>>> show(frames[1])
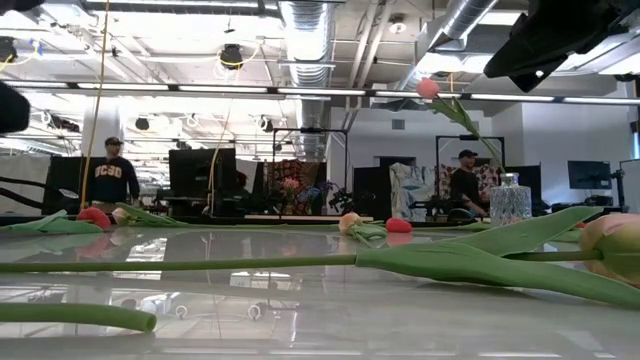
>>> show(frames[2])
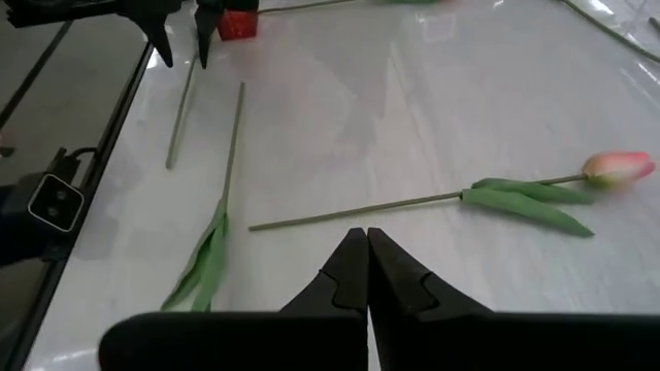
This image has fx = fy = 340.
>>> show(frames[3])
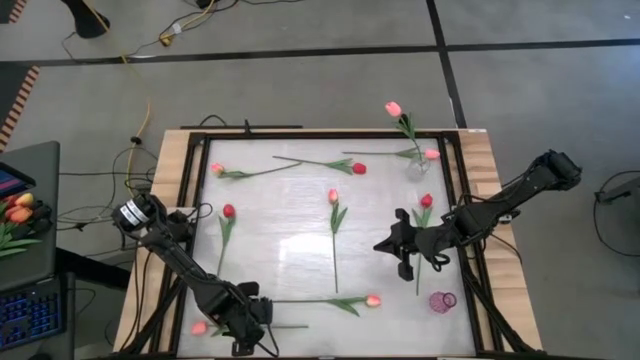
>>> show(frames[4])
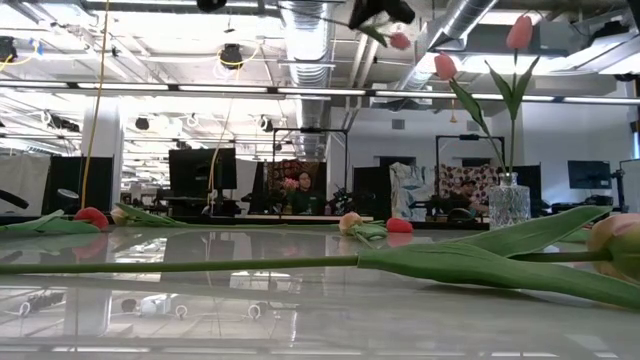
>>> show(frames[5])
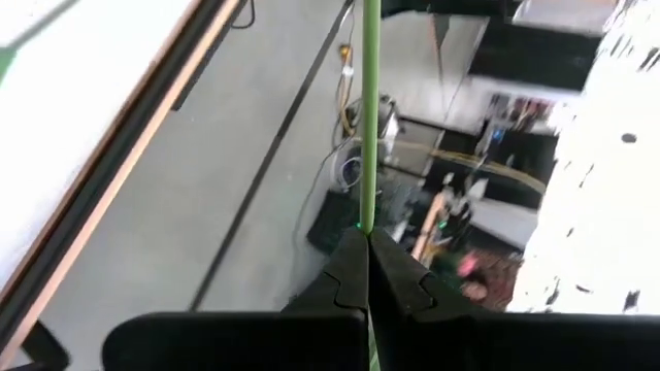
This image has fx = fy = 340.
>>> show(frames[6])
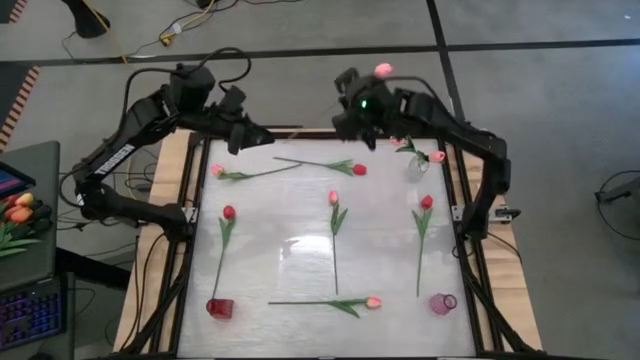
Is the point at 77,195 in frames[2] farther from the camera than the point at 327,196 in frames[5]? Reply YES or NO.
NO
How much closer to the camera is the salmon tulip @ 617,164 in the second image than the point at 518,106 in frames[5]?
185.6 in
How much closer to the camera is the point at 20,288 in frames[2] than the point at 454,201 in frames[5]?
109.6 in
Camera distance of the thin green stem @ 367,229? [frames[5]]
roughly 4.0 in
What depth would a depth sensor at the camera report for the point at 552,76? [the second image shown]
roughly 14.1 in
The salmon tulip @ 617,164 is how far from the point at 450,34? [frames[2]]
roughly 10.0 in
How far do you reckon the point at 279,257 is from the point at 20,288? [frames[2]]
roughly 9.2 in
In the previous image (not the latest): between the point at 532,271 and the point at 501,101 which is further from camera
the point at 501,101
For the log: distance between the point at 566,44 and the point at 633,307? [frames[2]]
roughly 12.0 in
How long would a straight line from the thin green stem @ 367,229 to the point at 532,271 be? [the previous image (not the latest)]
roughly 147.3 in
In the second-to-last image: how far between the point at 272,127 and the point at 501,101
roughly 175.4 in
